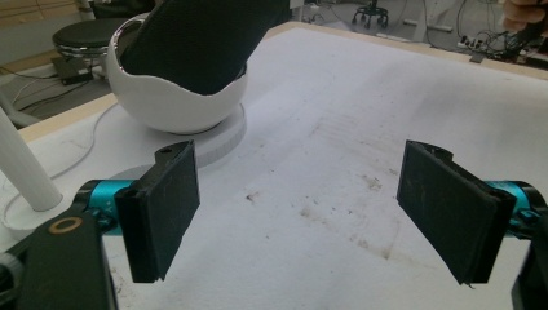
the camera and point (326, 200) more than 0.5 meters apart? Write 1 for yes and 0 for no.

0

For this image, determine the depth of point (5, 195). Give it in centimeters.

24.8 centimeters

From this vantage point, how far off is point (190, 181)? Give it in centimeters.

10.0 centimeters

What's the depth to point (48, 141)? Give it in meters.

0.308 meters

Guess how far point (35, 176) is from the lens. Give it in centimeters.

20.6 centimeters

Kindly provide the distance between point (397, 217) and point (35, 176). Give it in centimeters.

28.6 centimeters

